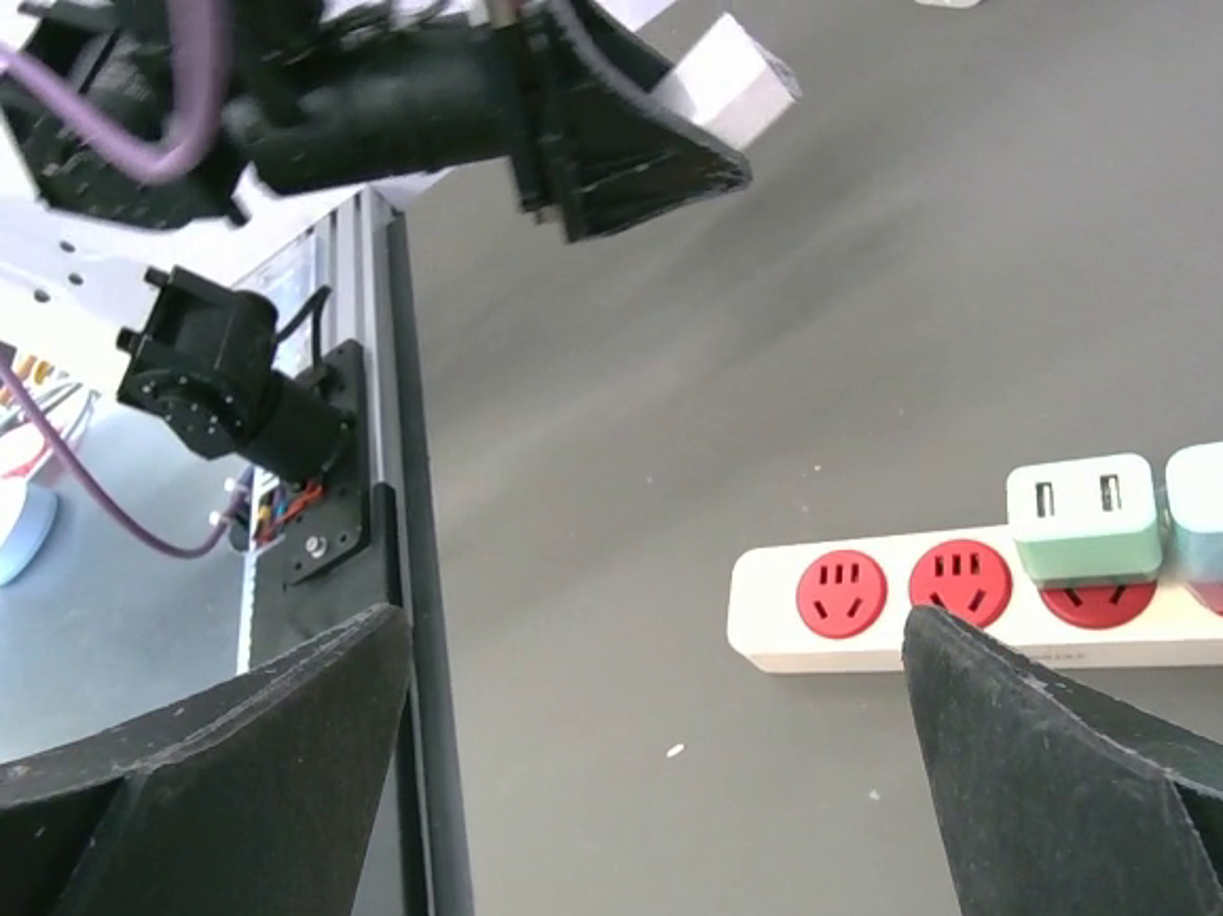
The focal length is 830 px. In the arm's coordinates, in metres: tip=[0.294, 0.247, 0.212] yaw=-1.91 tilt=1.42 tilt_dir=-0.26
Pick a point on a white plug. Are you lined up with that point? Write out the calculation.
White plug: pixel (1084, 519)
Going straight down, the gripper lands at: (911, 814)
Error right in the image: about 0.079 m
Error up in the image: about 0.063 m
Image right, in the arm's axes = (cos(yaw), sin(yaw)) = (cos(-1.91), sin(-1.91)) = (-0.333, -0.943)
Image up, in the arm's axes = (-sin(yaw), cos(yaw)) = (0.943, -0.333)
Move = error right * image right + error up * image up = 0.079 * (-0.333, -0.943) + 0.063 * (0.943, -0.333) = (0.033, -0.095) m
Target = tip + move = (0.294, 0.247) + (0.033, -0.095) = (0.327, 0.152) m
Distance to move = sqrt(0.033^2 + (-0.095)^2) = 0.101 m
Lined up (within 0.02 m)? 0.101 >= 0.02, so no
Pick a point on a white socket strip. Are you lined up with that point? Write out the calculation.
White socket strip: pixel (1177, 633)
Going straight down, the gripper lands at: (911, 814)
Error right in the image: about 0.098 m
Error up in the image: about 0.041 m
Image right, in the arm's axes = (cos(yaw), sin(yaw)) = (cos(-1.91), sin(-1.91)) = (-0.333, -0.943)
Image up, in the arm's axes = (-sin(yaw), cos(yaw)) = (0.943, -0.333)
Move = error right * image right + error up * image up = 0.098 * (-0.333, -0.943) + 0.041 * (0.943, -0.333) = (0.006, -0.106) m
Target = tip + move = (0.294, 0.247) + (0.006, -0.106) = (0.300, 0.141) m
Distance to move = sqrt(0.006^2 + (-0.106)^2) = 0.106 m
Lined up (within 0.02 m)? 0.106 >= 0.02, so no
